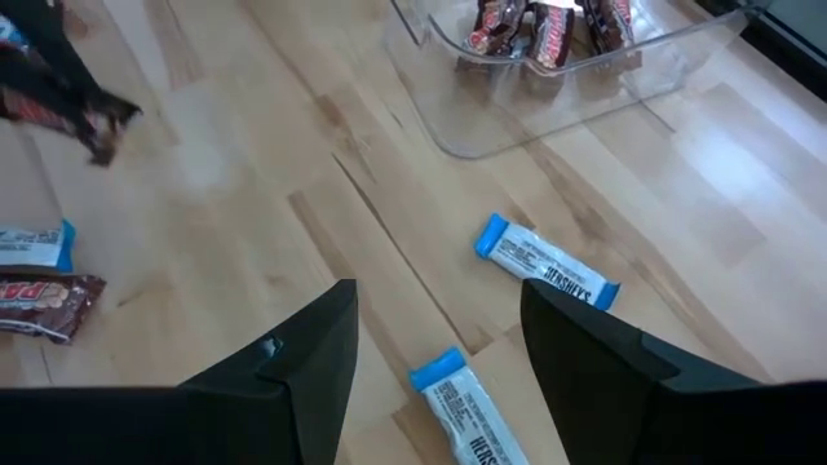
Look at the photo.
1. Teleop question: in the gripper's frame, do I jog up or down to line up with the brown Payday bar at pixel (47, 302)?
down
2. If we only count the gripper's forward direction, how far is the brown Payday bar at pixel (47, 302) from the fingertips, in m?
0.109 m
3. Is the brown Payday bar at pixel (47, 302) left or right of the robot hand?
left
